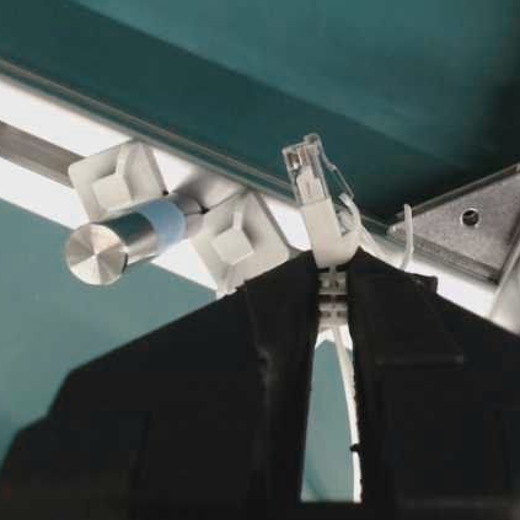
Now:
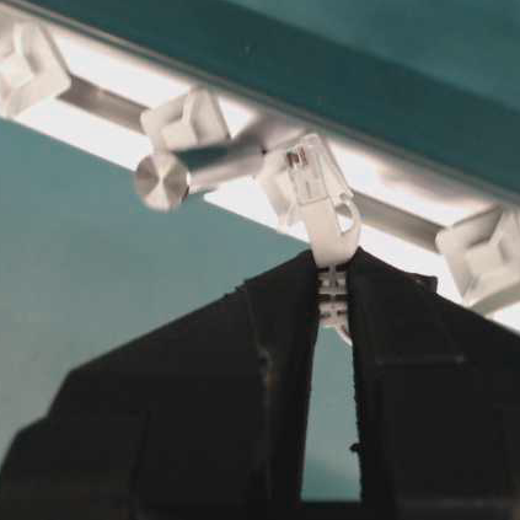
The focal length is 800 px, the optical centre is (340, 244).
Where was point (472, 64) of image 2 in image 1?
[140, 5]
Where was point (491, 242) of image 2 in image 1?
[117, 173]
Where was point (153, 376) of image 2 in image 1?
on the gripper
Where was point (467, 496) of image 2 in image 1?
on the gripper
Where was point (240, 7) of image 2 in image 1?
out of view
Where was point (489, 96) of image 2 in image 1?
[158, 37]
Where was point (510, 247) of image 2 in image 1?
[139, 179]
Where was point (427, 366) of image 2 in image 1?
on the gripper
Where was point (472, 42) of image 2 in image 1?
out of view
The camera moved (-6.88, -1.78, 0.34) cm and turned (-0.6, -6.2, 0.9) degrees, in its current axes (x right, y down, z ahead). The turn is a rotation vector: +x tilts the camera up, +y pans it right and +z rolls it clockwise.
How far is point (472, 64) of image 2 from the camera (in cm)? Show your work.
Match in image 1: (140, 5)
Lens distortion: small
Corrected for the turn = (140, 5) rotated by (0.6, 6.2, -0.9) degrees = (226, 3)
Parallax in x = 226 - 472 = -246 px
Pixels from centre = 226 - 340 = -114 px
Depth = (focal length * move right - pixels from centre * move ahead) / parallax = (800 * (-6.88) - (-114) * 0.34) / (-246) = (-5504 - (-38.76)) / (-246) = -5465.24 / (-246) = 22.2 cm
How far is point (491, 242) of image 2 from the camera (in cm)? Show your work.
Match in image 1: (117, 173)
Lens distortion: small
Corrected for the turn = (117, 173) rotated by (0.6, 6.2, -0.9) degrees = (207, 169)
Parallax in x = 207 - 491 = -284 px
Pixels from centre = 207 - 340 = -133 px
Depth = (focal length * move right - pixels from centre * move ahead) / parallax = (800 * (-6.88) - (-133) * 0.34) / (-284) = (-5504 - (-45.22)) / (-284) = -5458.78 / (-284) = 19.2 cm
